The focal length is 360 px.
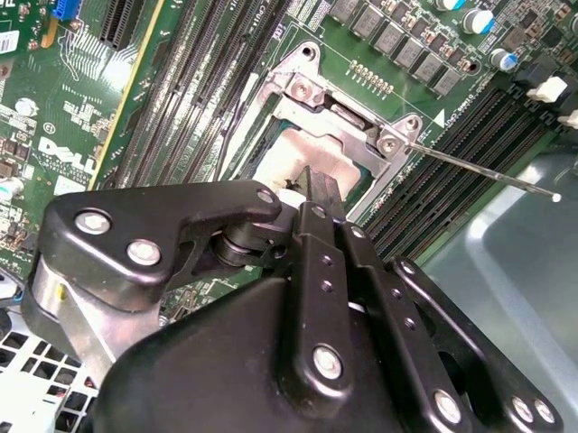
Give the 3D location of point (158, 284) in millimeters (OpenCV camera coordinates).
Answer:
(-24, 13, 67)

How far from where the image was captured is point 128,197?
8.1 centimetres

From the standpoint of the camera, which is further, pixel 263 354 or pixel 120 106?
pixel 120 106

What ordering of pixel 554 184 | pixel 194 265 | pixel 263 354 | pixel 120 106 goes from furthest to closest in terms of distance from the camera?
pixel 554 184 → pixel 120 106 → pixel 194 265 → pixel 263 354

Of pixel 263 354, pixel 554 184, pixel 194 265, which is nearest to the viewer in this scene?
pixel 263 354

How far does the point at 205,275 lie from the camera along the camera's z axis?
0.10 m

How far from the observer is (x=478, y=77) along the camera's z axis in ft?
0.49

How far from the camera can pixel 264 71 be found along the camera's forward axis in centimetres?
14.7

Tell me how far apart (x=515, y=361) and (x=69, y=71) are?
0.706 ft

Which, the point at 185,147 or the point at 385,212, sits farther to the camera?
the point at 385,212

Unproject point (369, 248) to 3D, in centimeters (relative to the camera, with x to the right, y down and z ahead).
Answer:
(2.8, 1.1, 12.1)

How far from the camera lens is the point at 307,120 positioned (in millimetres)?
152

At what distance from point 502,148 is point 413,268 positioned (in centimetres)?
8.6

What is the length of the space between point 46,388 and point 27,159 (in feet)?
0.51

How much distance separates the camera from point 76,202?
71mm

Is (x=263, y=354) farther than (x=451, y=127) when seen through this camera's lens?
No

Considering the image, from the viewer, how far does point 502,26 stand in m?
0.14

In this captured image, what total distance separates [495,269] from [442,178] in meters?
0.05

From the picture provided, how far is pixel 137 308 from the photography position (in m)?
0.07

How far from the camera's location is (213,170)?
0.17 m

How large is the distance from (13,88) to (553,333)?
9.38 inches

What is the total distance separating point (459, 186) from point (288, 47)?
0.10 metres

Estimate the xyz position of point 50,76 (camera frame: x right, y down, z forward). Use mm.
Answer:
(-99, -58, 148)
